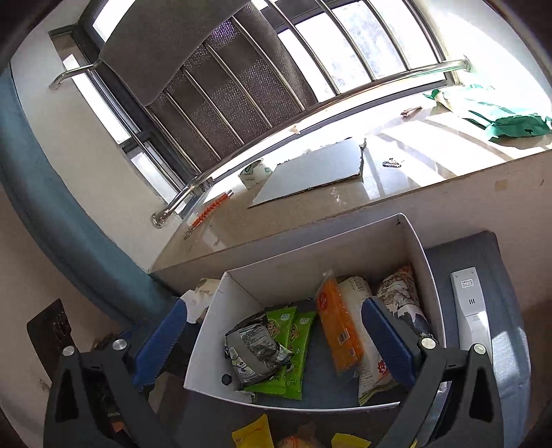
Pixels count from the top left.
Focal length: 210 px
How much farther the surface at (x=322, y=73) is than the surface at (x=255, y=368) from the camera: 231 millimeters.
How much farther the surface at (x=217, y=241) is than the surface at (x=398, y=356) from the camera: 415 millimeters.
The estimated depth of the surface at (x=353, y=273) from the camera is 291 millimeters.
